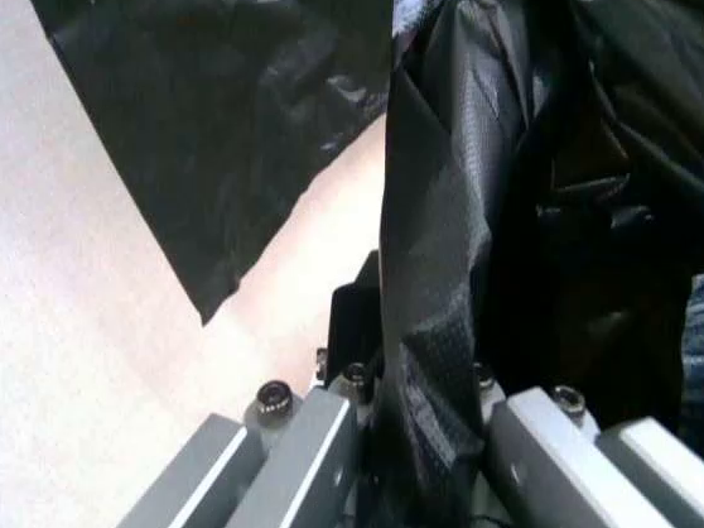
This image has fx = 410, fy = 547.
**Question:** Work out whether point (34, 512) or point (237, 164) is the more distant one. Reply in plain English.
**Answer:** Between point (34, 512) and point (237, 164), the one lying at greater depth is point (34, 512).

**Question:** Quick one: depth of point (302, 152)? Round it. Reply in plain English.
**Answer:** Measured from the camera, point (302, 152) is 27 centimeters away.

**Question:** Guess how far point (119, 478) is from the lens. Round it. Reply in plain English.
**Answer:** From where the picture was taken, point (119, 478) is about 33 centimeters away.

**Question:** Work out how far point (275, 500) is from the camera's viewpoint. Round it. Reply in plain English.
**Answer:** The z-distance from the camera to point (275, 500) is 7 centimeters.

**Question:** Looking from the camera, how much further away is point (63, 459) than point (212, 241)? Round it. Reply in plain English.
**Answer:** Behind point (212, 241), at a greater camera distance, sits point (63, 459), by 8 centimeters.

